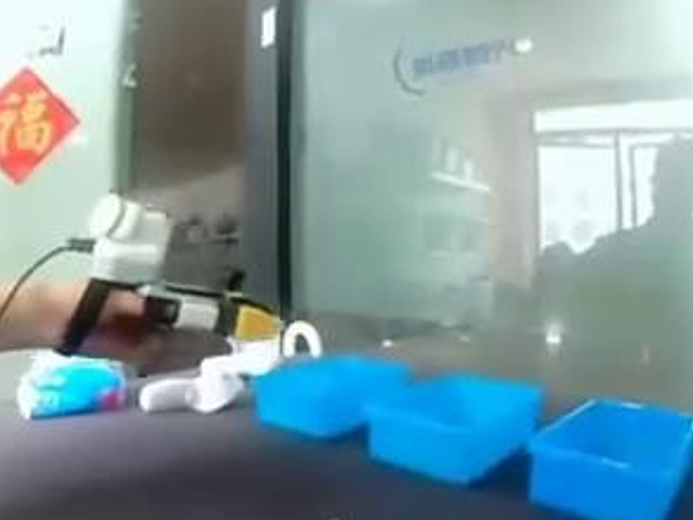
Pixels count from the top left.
<question>Need the farther of the spot at column 36, row 186 and the spot at column 304, row 86 from the camera.</question>
<answer>The spot at column 36, row 186</answer>
<question>So which is further, the spot at column 60, row 89 or the spot at column 323, row 352?</question>
<answer>The spot at column 60, row 89</answer>
<question>How far away from the viewer does the spot at column 357, row 288 sit in centimeters?</question>
<answer>97.2 cm</answer>
<question>Is distance camera to the spot at column 630, row 210 smaller than 30 cm?</question>
<answer>No</answer>
<question>How far does the spot at column 513, row 200 lie from the point of view of this shot in centimeters?</question>
<answer>72.6 cm</answer>
